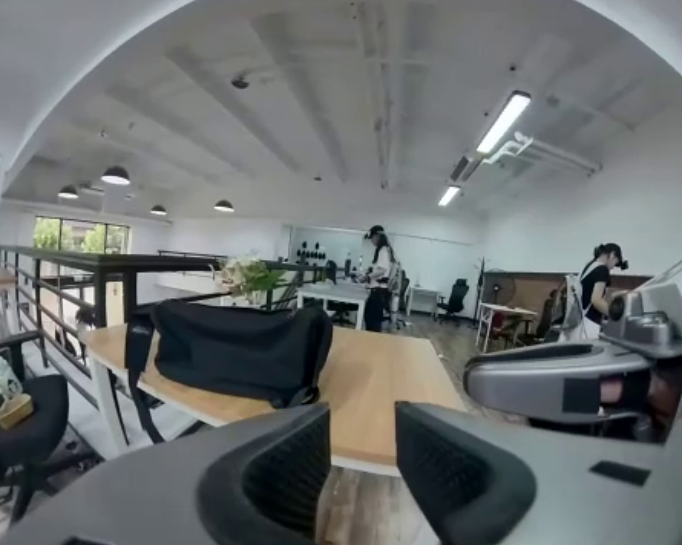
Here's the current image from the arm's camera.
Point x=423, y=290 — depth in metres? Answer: 5.30 metres
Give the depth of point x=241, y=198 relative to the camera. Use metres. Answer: 6.24 metres
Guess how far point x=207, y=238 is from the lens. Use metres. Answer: 6.03 metres
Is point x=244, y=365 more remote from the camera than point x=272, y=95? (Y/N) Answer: N
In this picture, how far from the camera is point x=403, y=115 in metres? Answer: 3.12 metres
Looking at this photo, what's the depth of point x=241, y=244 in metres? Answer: 6.10 metres
